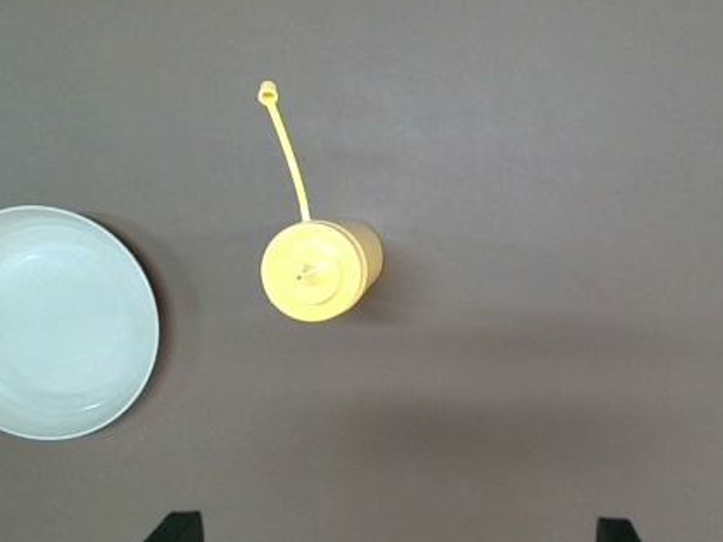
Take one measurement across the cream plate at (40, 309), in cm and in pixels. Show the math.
Actual span ≈ 19.7 cm
Opposite edges: (40, 207), (40, 439)
Apparent span = 439 - 207 = 232 px
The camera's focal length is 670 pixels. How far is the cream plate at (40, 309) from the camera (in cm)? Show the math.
Distance from the camera = focal length × actual span / apparent span = 670 × 19.7 / 232 = 56.9 cm
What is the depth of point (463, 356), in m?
0.58
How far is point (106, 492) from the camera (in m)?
0.59
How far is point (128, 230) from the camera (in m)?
0.57
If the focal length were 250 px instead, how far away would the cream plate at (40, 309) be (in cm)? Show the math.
Distance from the camera = focal length × actual span / apparent span = 250 × 19.7 / 232 = 21.2 cm
